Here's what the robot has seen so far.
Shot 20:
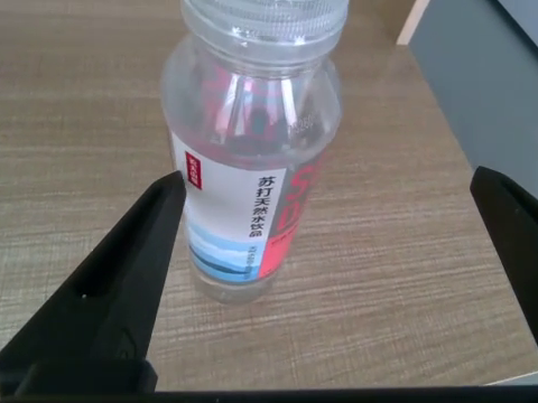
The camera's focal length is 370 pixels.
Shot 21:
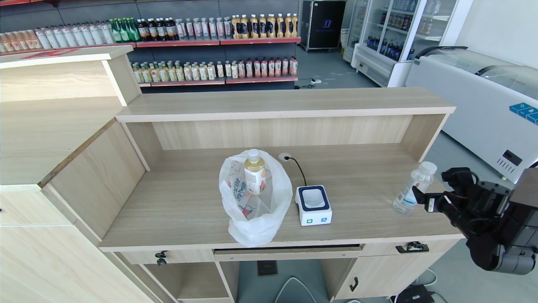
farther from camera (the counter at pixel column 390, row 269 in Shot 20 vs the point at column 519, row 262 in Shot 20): the counter at pixel column 390, row 269 in Shot 20
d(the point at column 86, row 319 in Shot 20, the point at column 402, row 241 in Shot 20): 23 cm
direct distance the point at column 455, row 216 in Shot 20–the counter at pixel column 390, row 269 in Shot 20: 8 cm
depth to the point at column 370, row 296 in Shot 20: 24 cm
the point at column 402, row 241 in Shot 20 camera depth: 26 cm
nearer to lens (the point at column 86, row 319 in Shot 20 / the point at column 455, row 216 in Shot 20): the point at column 86, row 319 in Shot 20
